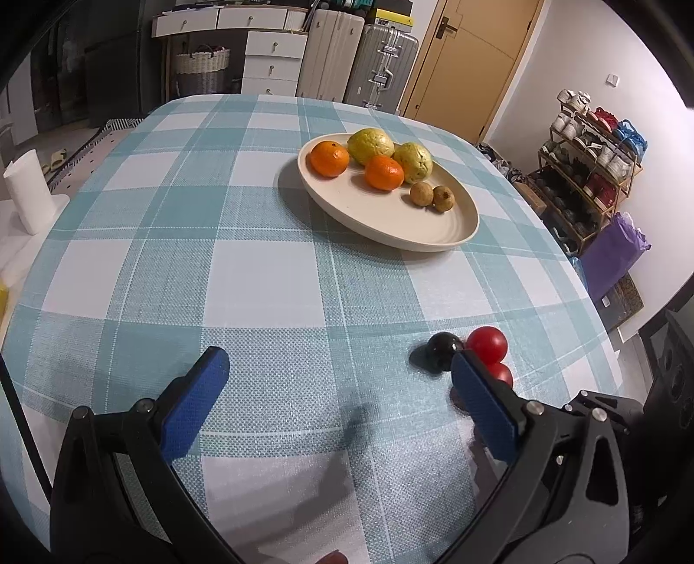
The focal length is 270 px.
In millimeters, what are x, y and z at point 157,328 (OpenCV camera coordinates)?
(-133, 40, 157)

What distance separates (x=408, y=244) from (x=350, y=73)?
185.5cm

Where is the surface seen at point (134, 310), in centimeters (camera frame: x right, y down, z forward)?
(-15.9, 3.0, 15.8)

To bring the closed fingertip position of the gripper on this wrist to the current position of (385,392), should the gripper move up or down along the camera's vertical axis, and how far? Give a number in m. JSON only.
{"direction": "down", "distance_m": 0.051}

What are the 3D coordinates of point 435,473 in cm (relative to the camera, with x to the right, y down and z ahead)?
(6.6, 14.2, 13.9)

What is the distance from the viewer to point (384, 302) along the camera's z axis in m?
0.224

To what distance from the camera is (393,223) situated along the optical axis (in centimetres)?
28.7

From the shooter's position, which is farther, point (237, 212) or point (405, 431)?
point (237, 212)

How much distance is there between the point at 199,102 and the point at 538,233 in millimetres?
749

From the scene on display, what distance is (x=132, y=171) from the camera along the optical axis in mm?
252

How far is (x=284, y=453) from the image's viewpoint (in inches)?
5.25

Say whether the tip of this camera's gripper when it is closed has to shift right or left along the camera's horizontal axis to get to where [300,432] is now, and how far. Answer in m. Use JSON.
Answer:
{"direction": "left", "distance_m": 0.025}

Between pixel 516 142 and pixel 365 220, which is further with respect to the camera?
pixel 516 142

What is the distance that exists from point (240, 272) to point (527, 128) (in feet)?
9.702

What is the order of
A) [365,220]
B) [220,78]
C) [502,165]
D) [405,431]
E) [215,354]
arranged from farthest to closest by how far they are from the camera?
[502,165]
[220,78]
[365,220]
[405,431]
[215,354]

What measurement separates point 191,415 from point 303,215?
22.1 centimetres

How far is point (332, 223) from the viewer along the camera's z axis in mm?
268

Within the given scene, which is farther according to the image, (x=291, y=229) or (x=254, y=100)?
(x=254, y=100)

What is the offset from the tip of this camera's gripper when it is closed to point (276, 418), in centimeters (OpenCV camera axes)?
(-4.0, 5.7, 1.6)

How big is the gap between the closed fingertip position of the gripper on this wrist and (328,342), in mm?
61

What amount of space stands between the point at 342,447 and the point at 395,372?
69mm

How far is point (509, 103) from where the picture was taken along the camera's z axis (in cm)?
204.7

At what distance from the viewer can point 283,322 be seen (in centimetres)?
19.0

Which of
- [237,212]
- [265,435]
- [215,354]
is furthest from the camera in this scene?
[237,212]

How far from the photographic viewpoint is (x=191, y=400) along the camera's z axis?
7.8 cm

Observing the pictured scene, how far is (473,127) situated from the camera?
2.401 m

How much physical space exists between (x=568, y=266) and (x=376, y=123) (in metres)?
0.500
